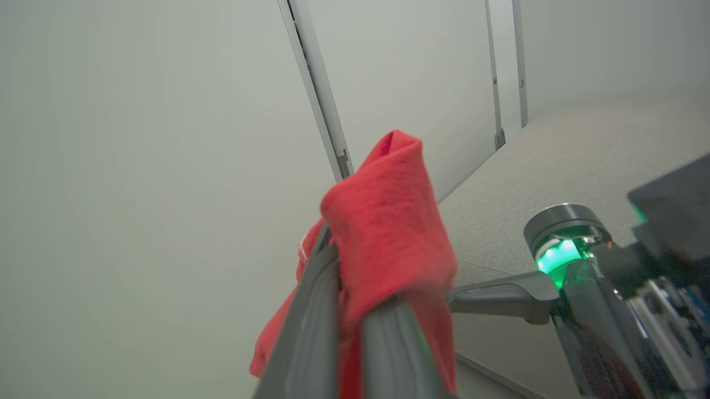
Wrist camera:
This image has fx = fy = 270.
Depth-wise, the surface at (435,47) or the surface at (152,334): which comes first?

the surface at (152,334)

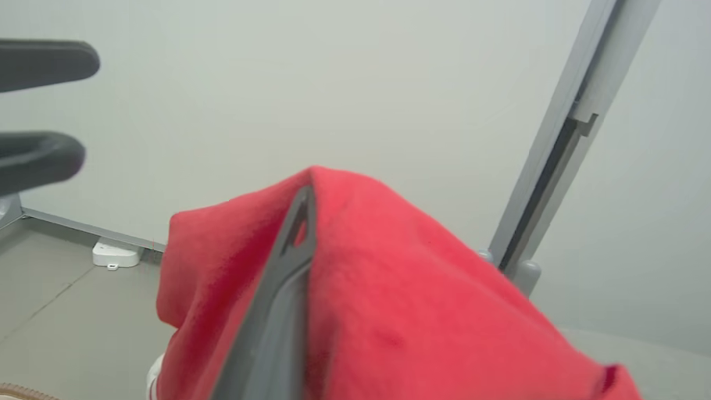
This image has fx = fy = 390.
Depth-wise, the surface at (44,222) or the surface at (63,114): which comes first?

the surface at (63,114)

